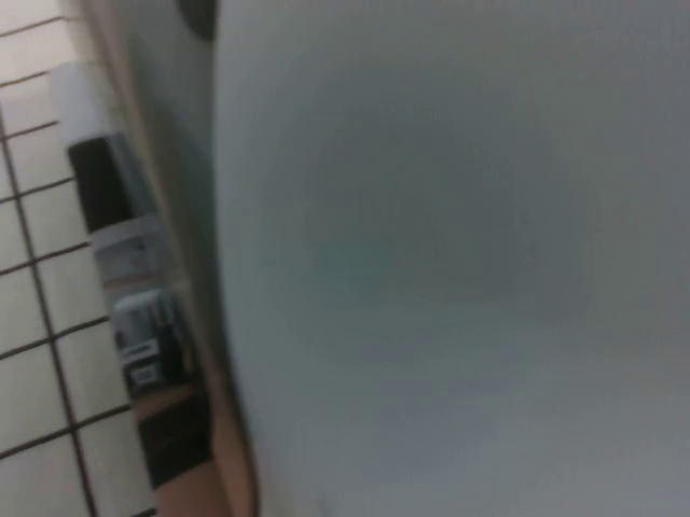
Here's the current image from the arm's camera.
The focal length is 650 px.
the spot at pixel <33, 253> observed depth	31 cm
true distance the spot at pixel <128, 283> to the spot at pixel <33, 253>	8 cm
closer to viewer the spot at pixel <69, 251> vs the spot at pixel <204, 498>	the spot at pixel <204, 498>
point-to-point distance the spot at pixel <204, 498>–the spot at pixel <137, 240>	11 cm
